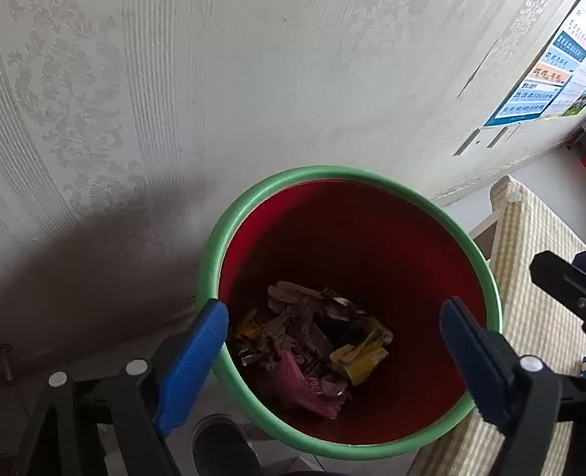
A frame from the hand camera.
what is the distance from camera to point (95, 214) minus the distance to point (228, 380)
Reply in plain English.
Something like 9.7cm.

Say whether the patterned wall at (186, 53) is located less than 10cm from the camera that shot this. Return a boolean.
False

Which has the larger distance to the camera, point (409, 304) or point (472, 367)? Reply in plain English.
Point (409, 304) is further away.

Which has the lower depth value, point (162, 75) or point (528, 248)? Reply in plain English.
It looks like point (162, 75) is nearer.

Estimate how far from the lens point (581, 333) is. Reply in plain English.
About 27.3cm.

